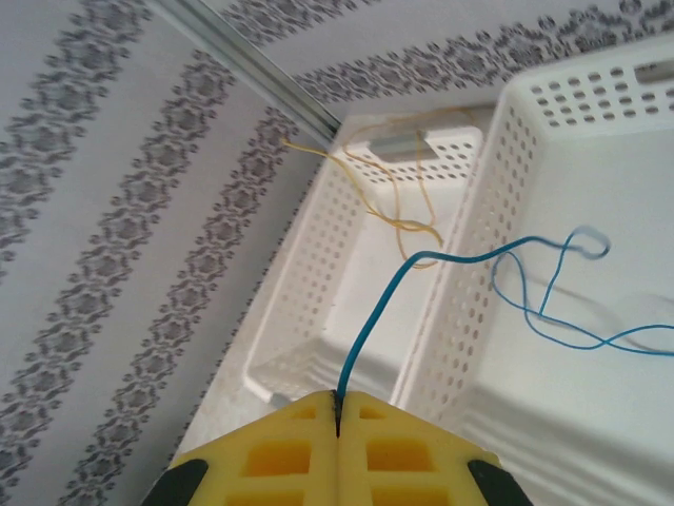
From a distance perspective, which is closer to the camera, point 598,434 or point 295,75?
point 598,434

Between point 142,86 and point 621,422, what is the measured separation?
636 mm

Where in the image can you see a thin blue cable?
(442, 258)

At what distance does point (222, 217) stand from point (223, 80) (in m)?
0.21

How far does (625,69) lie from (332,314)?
37.1 centimetres

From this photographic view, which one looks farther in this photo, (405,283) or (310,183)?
(310,183)

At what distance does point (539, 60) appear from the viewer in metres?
0.37

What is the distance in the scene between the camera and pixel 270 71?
2.061 ft

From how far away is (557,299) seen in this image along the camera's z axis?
1.096 feet

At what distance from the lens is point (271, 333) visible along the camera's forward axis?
47.1cm

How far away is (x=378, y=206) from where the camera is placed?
0.54 metres

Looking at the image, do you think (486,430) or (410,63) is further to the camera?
(410,63)

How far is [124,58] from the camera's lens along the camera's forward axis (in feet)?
1.76

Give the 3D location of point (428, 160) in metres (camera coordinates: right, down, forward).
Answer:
(0.095, -0.101, 0.434)

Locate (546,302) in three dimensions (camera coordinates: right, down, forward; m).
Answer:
(0.172, 0.037, 0.340)

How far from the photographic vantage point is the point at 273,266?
656 mm

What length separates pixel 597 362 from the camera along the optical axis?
29.8 cm

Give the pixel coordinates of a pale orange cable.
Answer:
(395, 200)

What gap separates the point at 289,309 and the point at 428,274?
0.541ft
